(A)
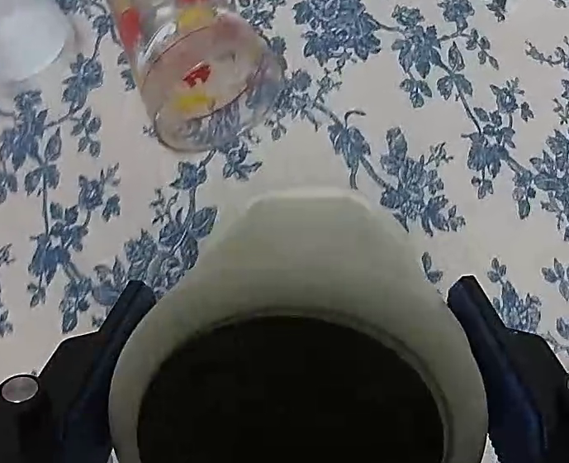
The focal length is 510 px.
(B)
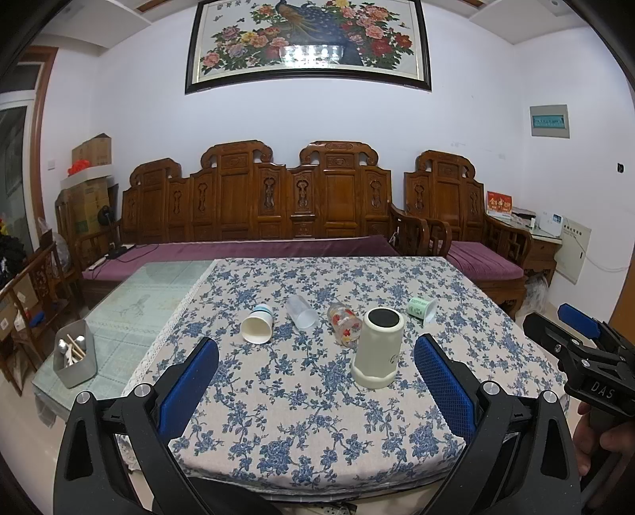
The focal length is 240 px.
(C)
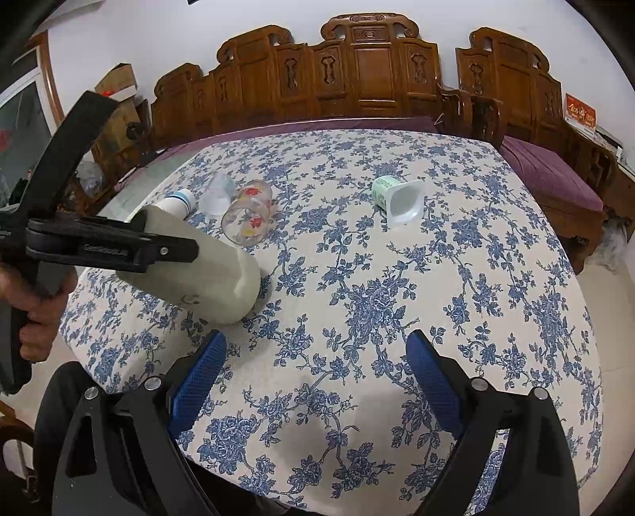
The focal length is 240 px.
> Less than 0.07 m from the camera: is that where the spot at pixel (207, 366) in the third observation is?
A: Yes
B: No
B: No
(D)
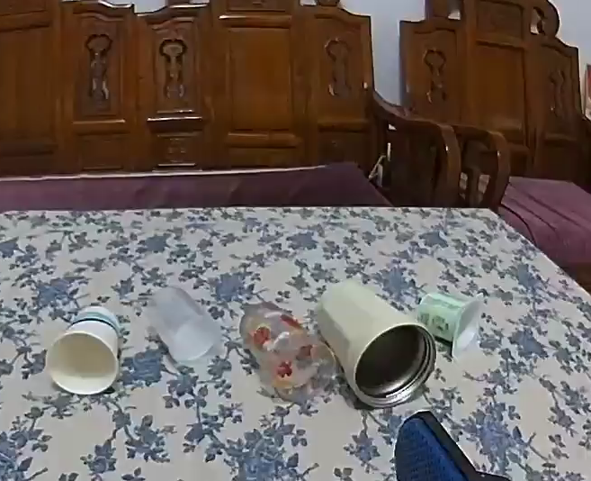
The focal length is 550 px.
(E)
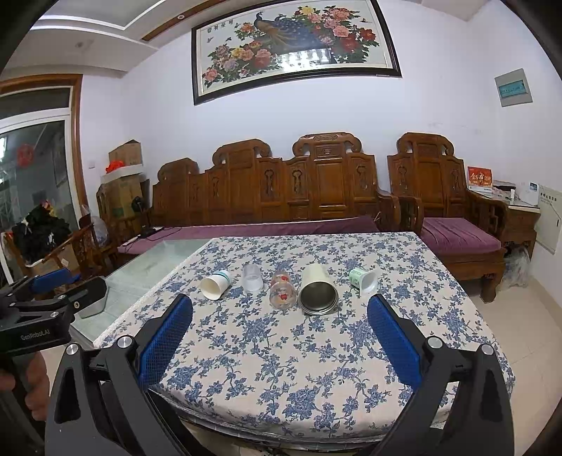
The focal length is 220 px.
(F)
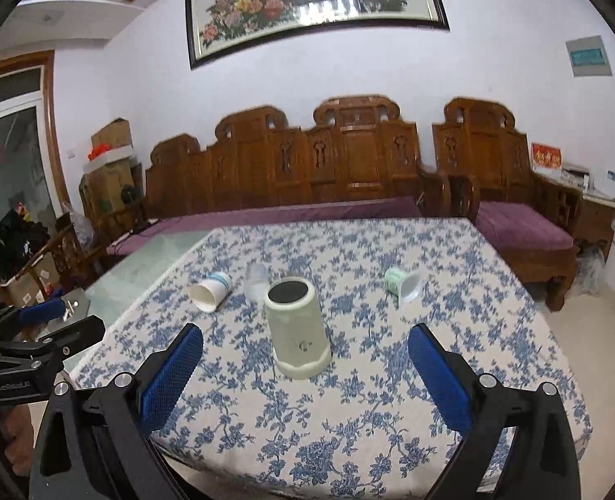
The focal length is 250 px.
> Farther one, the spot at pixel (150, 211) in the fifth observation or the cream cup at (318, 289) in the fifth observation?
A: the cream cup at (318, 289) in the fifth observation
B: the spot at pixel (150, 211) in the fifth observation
B: the spot at pixel (150, 211) in the fifth observation
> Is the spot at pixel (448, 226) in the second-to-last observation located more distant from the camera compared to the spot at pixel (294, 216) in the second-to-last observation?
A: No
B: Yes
A: No
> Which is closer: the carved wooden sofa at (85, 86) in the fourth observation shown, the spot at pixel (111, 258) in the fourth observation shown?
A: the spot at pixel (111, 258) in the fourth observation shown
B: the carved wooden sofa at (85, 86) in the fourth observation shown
A: the spot at pixel (111, 258) in the fourth observation shown
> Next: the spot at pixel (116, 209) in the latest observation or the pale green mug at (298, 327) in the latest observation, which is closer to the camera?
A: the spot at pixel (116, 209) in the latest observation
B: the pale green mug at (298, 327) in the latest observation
B: the pale green mug at (298, 327) in the latest observation
